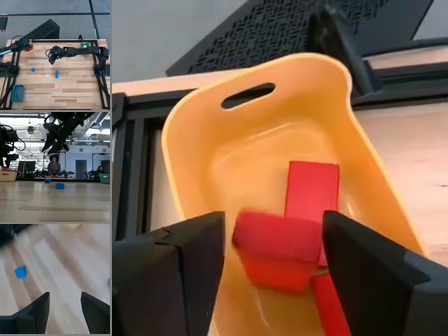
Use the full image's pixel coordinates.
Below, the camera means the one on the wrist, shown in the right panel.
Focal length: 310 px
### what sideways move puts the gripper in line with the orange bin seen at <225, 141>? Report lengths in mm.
24 mm left.

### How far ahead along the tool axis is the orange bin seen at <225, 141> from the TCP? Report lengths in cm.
10.2 cm.

